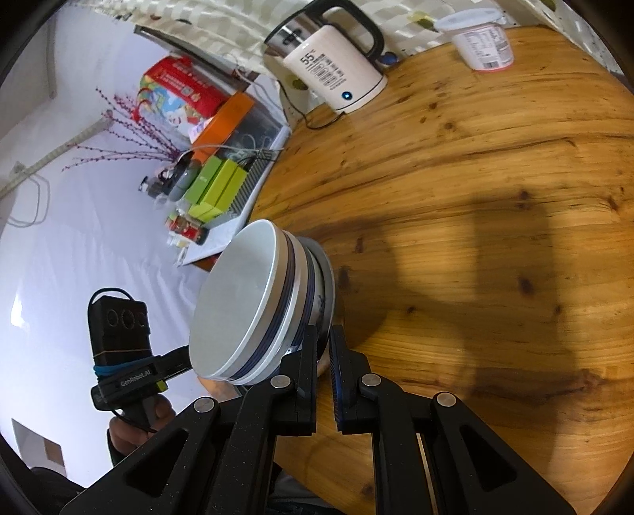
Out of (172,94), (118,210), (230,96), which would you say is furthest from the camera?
(118,210)

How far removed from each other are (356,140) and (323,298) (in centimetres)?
31.6

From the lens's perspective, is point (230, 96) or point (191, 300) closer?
point (230, 96)

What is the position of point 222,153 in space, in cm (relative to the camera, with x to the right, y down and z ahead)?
(-28.5, -34.9, 64.0)

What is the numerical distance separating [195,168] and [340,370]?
726 millimetres

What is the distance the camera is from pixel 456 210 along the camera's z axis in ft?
0.60

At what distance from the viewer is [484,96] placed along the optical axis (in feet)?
0.64

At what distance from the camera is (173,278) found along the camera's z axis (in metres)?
1.09

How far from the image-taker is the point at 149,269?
1003mm

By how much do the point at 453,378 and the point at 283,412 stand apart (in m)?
0.13

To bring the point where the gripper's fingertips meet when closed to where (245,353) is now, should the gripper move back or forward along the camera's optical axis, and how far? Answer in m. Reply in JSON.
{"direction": "back", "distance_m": 0.020}

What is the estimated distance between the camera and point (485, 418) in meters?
0.10

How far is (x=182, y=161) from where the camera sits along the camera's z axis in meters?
0.59

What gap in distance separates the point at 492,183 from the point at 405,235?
0.324 feet

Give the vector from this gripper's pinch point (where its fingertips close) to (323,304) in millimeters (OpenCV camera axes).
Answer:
(3, -17, 7)

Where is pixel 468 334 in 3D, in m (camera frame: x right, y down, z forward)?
(0.105, 0.045, 0.140)

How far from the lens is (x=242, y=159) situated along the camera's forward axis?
2.149 feet

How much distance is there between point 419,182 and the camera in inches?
8.91

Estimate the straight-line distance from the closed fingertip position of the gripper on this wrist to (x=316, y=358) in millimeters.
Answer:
35

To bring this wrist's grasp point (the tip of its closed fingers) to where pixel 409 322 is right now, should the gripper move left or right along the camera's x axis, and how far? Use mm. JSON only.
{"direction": "right", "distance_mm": 72}

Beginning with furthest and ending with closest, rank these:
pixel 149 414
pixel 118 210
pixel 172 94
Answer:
pixel 118 210 > pixel 172 94 > pixel 149 414

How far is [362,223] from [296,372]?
20.8 cm

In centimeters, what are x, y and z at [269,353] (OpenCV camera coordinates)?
(-2.4, 4.3, 11.7)

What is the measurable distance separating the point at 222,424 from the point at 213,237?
29.63 inches

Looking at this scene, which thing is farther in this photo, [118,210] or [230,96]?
[118,210]

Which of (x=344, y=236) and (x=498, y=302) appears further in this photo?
(x=344, y=236)

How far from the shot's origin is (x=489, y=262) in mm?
148
